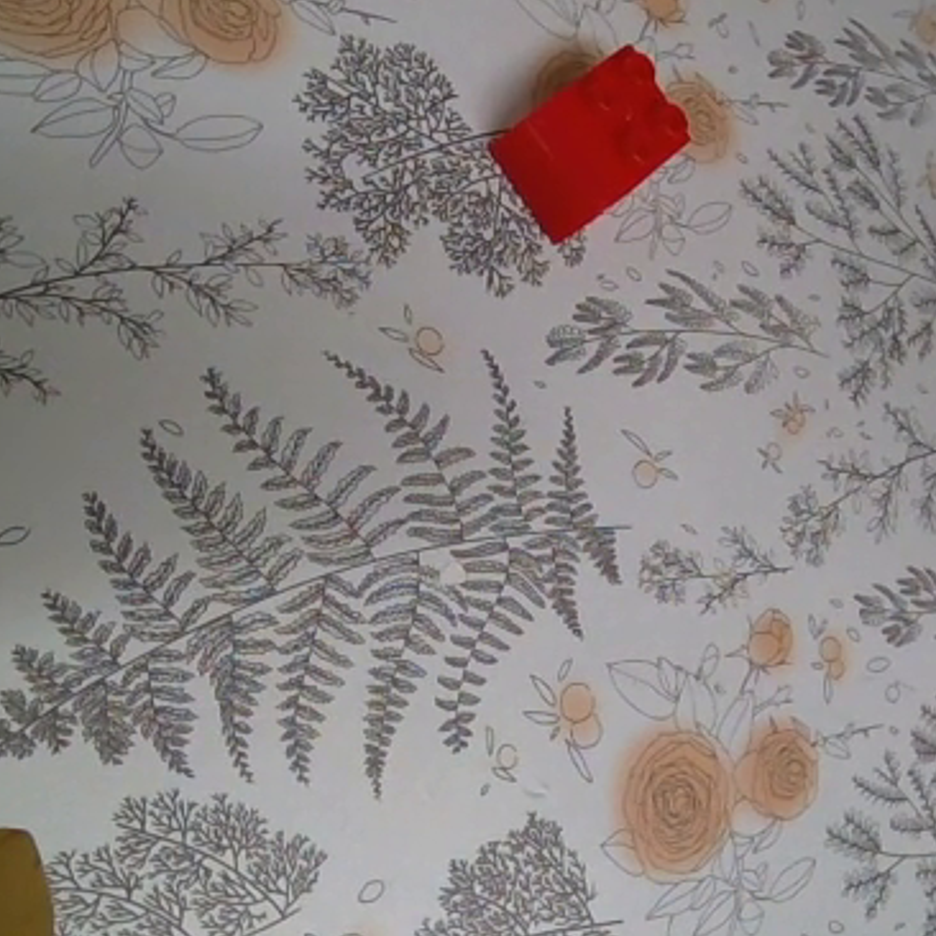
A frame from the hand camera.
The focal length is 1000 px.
the red lego relative offset (hand frame): Right 2.6 cm, then up 4.5 cm, then forward 20.9 cm.
